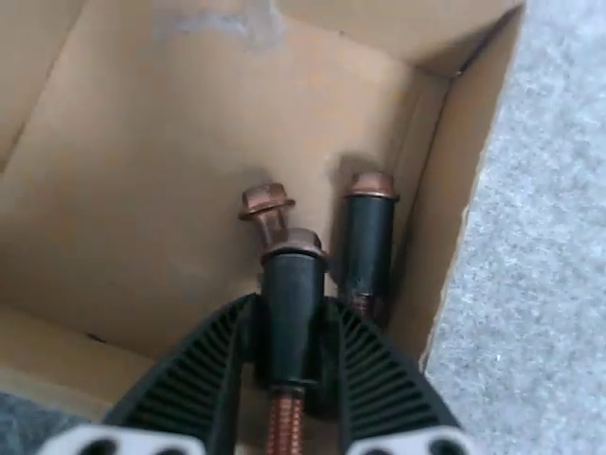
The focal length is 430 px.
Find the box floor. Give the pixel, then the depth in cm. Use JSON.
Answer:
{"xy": [143, 190], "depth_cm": 15.9}

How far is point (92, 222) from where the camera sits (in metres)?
0.15

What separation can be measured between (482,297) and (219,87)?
0.427ft

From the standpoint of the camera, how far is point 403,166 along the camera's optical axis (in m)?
0.17

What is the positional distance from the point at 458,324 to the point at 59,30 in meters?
0.18

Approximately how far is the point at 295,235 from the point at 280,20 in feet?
0.32

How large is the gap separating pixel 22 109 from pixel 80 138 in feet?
0.07

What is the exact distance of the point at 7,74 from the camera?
0.14m

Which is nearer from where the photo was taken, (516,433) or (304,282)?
(304,282)

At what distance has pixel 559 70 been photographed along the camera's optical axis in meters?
0.18

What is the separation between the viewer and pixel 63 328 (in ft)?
0.49

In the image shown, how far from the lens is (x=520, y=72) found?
0.18m

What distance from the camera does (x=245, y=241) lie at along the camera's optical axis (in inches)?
6.26

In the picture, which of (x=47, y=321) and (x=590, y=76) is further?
(x=590, y=76)

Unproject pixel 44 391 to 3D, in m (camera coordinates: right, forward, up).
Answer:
(-0.067, 0.107, -0.041)

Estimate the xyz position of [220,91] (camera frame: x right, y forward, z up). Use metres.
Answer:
(-0.036, 0.166, 0.053)

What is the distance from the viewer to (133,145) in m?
0.16
